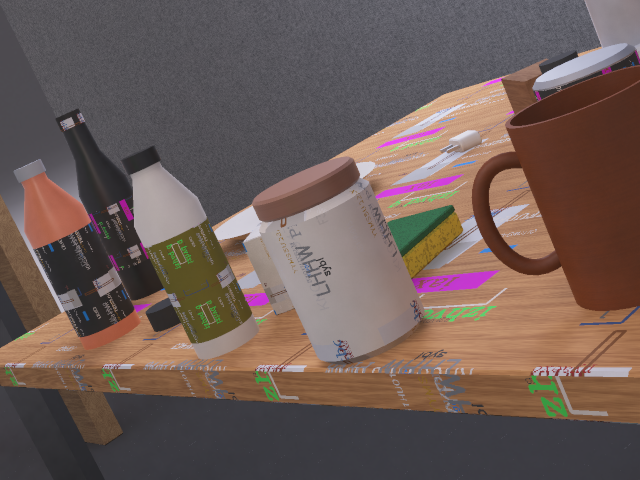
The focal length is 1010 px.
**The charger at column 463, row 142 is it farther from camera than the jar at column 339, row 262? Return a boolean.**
True

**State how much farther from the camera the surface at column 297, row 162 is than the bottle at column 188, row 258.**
3.72 m

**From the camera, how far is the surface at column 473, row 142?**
1.20 m

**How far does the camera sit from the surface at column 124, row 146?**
5.39 m

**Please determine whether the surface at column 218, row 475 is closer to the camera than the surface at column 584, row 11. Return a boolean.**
True

